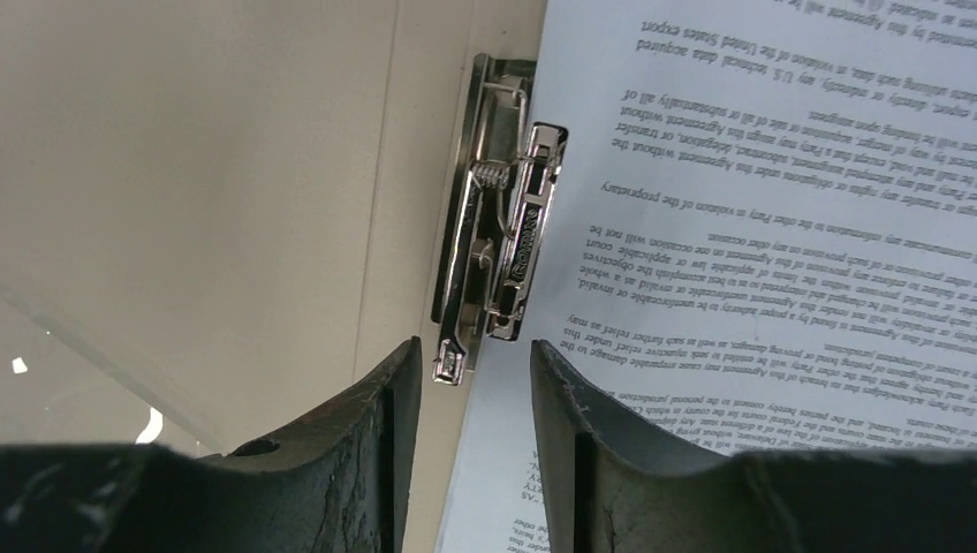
Q: In gripper-forward terms, how far away is the metal clip @ 510,154 from the tips?
a. 6.1 centimeters b. 4.3 centimeters
A: b
Q: Side offset from my fingertips to the metal clip @ 510,154?
A: Right by 1.1 centimeters
